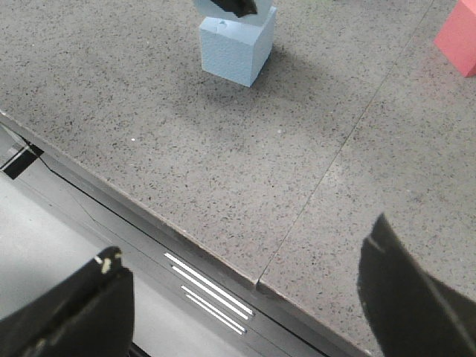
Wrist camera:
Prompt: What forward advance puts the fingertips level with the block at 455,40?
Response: approx. 34.3 cm

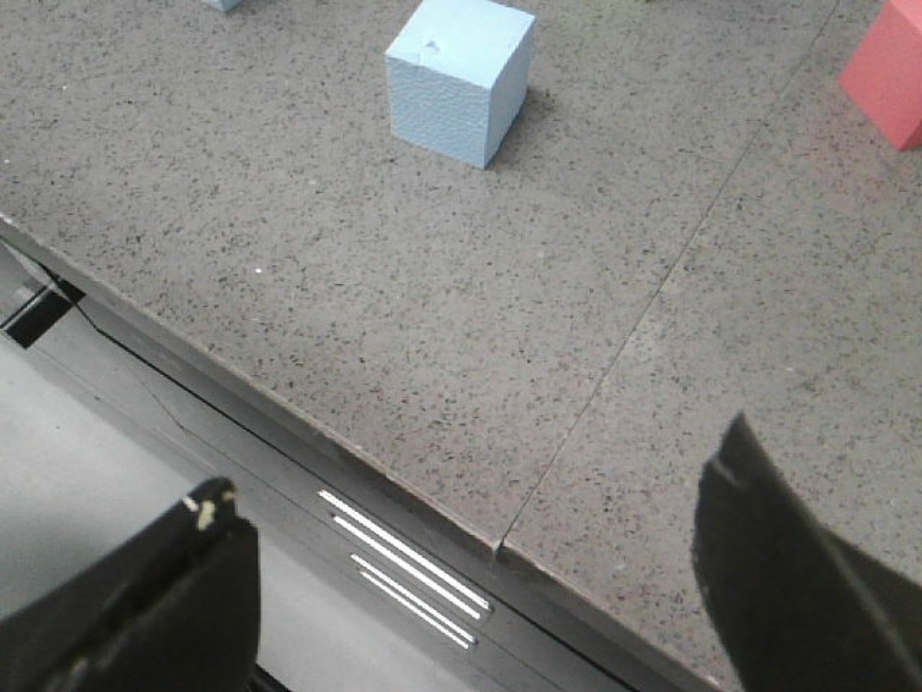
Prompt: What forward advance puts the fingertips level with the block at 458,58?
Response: approx. 28.8 cm

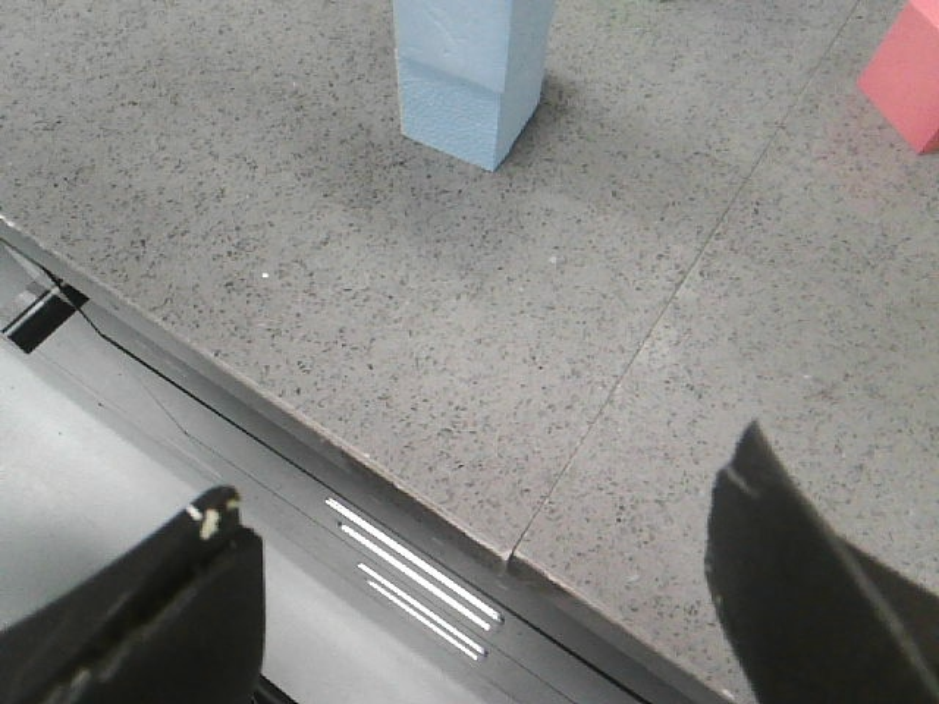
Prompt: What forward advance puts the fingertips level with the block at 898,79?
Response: approx. 34.5 cm

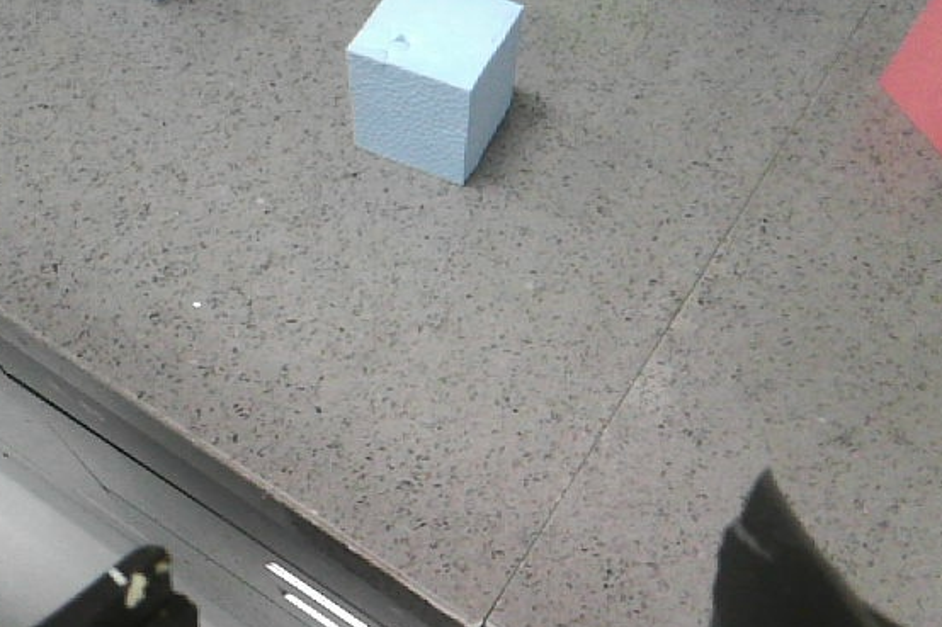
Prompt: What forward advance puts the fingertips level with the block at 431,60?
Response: approx. 28.6 cm

